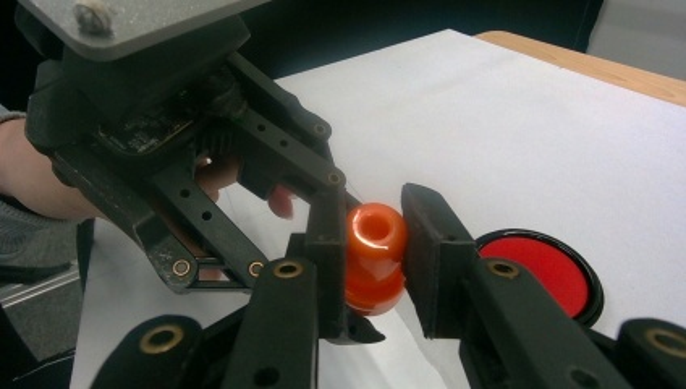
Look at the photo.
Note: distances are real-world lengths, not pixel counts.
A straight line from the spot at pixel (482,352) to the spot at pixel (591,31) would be 1815 millimetres long.
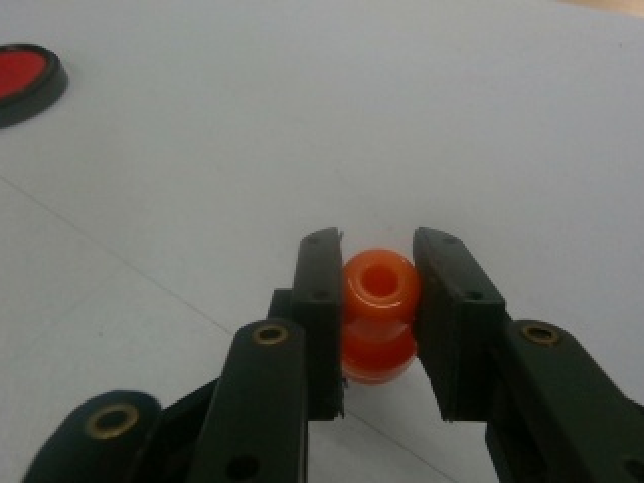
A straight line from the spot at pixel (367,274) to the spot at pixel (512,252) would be 96 millimetres long.
